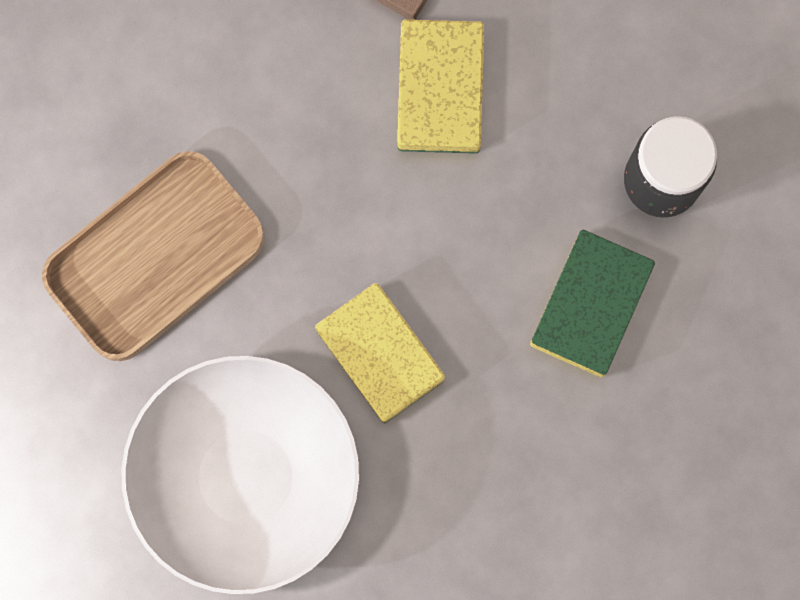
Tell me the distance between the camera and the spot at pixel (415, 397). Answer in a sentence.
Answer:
That's 1.64 m.
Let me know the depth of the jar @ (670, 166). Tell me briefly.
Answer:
About 1.58 m from the camera.
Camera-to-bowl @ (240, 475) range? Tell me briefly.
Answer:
About 1.65 m from the camera.
